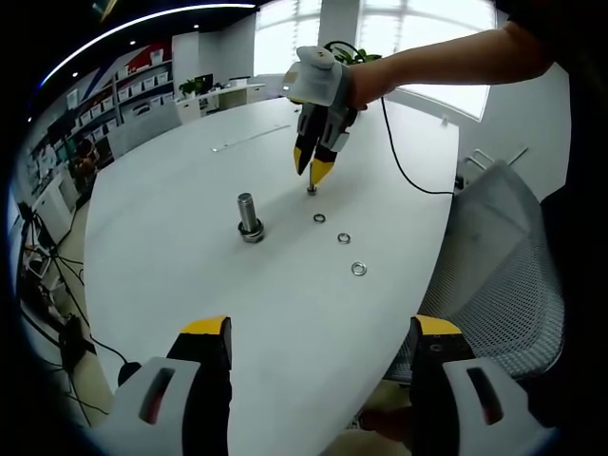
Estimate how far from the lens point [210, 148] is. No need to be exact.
19 inches.
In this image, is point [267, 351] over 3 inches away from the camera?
Yes.
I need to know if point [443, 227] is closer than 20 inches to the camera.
Yes.
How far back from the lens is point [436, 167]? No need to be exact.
20 inches.
